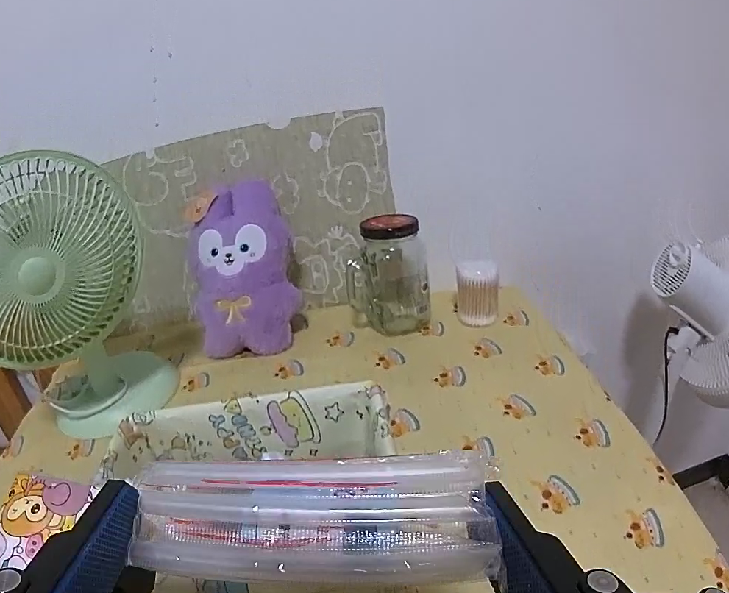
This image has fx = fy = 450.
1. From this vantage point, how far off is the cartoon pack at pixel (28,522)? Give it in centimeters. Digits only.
9.2
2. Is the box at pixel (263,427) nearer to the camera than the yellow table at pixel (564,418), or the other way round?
box
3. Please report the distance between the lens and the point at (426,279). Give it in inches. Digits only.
22.0
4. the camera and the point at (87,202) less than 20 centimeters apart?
No.
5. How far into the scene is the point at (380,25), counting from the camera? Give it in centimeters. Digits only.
53.2
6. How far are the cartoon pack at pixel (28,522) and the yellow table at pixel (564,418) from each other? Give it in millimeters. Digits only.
421
